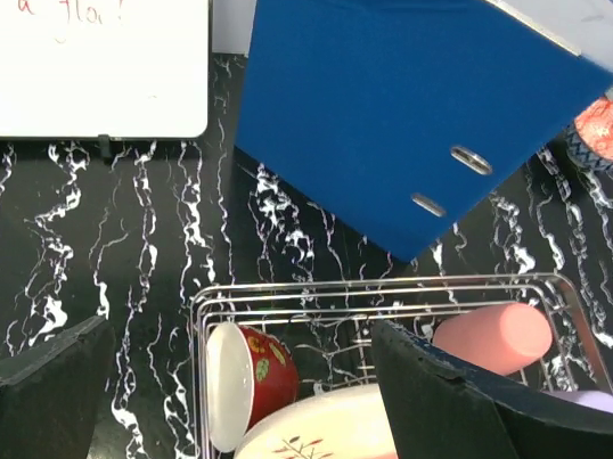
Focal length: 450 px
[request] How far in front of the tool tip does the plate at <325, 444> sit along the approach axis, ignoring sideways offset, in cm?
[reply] 5
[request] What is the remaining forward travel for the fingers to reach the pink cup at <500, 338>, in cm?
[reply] 14
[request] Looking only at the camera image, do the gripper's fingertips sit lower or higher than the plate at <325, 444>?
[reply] higher
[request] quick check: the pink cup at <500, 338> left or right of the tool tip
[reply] right
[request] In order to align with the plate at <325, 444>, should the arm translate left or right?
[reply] right
